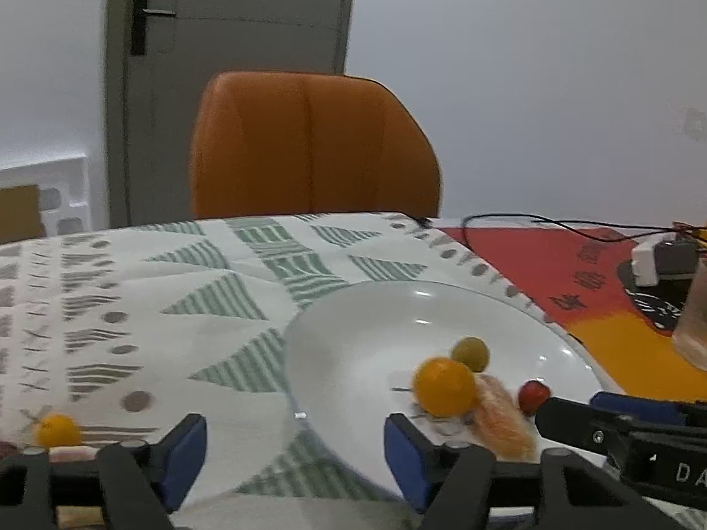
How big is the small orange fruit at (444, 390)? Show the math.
True size ≈ 3.7 cm
Endpoints: (437, 356), (450, 417)
Apparent size = √((450 − 437)² + (417 − 356)²) = 62 px
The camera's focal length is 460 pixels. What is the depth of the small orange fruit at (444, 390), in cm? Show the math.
Distance = focal length × true size ÷ apparent size = 460 × 3.7 ÷ 62 = 27.5 cm
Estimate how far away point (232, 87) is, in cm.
68.1
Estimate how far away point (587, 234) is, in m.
0.658
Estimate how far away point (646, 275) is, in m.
0.498
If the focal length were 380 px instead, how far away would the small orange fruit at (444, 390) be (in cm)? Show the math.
Distance = focal length × true size ÷ apparent size = 380 × 3.7 ÷ 62 = 22.7 cm
